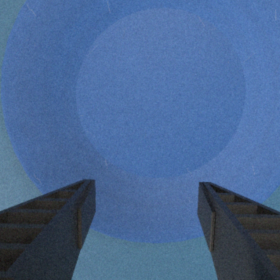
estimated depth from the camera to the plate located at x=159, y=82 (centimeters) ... 27.7
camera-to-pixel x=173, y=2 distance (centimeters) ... 25.8
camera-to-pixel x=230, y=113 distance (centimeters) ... 28.8
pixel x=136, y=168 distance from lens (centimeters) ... 29.7
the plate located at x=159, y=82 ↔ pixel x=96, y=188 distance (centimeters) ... 10.6
